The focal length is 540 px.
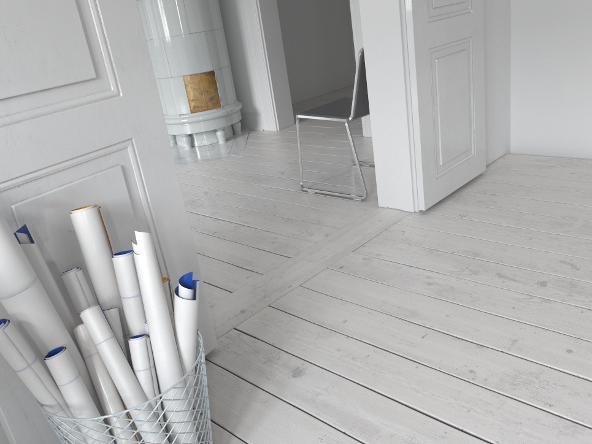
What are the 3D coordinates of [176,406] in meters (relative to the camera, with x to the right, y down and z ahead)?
(-0.25, 0.39, 1.15)

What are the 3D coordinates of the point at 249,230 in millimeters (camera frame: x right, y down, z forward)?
(-238, 46, 2820)

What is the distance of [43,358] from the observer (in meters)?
1.17

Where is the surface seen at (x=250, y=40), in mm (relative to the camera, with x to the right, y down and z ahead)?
(-401, -1601, 4811)

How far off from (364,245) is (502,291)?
27.1 inches

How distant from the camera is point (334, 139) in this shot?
173 inches

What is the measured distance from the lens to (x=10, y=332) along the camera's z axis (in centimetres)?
107

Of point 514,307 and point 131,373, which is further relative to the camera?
point 514,307

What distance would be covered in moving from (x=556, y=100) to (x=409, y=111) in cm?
117

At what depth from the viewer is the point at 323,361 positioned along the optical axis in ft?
5.60

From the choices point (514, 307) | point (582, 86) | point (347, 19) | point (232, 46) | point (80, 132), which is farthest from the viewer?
point (347, 19)

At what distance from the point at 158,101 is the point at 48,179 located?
0.39 metres

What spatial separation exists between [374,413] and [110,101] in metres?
1.07

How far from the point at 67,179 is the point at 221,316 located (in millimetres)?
892

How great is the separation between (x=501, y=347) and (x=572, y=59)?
208 centimetres

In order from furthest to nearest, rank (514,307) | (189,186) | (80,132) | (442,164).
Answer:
(189,186) > (442,164) > (514,307) > (80,132)

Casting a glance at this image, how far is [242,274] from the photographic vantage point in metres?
2.36

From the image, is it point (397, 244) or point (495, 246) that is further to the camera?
point (397, 244)

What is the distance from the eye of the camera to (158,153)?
1.54 meters

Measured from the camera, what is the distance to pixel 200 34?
4474 mm

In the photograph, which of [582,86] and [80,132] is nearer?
[80,132]

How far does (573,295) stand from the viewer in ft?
6.03

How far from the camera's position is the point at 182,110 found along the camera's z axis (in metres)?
4.65
